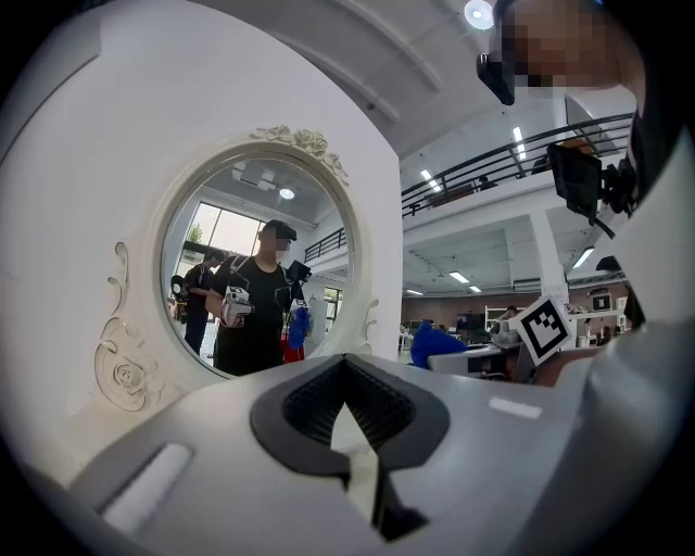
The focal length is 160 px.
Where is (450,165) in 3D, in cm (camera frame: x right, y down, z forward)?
(267.9, -278.4, 325.1)

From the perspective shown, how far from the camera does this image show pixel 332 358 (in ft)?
0.322

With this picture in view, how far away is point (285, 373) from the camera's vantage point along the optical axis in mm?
79

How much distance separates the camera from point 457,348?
0.647 ft

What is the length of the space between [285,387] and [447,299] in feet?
21.791

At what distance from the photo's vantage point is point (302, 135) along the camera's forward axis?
14.30 inches

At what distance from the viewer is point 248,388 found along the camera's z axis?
0.060 metres

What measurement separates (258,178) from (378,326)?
529mm

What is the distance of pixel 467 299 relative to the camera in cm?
525.3

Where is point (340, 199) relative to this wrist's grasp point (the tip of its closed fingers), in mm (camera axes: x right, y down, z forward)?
(-18, -285, 359)

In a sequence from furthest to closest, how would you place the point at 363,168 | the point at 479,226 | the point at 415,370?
the point at 479,226 > the point at 363,168 > the point at 415,370

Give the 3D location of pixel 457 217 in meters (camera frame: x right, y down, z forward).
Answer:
(1.686, -0.862, 2.073)

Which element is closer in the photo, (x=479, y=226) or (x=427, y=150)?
(x=479, y=226)

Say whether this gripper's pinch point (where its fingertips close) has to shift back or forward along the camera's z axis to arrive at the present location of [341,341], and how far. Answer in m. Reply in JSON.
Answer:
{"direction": "forward", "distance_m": 0.283}

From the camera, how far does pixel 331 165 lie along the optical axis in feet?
1.392

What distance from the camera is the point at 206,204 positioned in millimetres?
272

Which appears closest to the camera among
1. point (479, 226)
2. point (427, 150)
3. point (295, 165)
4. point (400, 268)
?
point (295, 165)

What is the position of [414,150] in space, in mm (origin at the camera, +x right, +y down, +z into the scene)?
(1656, -2952, 3130)

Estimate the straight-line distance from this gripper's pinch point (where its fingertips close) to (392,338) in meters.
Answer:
0.505

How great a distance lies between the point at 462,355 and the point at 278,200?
482 millimetres

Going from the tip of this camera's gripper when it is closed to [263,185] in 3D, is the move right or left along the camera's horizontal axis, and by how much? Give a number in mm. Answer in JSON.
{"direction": "left", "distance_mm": 208}

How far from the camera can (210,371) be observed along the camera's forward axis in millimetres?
229

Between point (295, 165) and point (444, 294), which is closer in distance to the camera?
point (295, 165)

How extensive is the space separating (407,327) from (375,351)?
17.558 feet

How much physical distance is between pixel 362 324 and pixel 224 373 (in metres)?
0.342

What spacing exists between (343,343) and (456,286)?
5883 mm
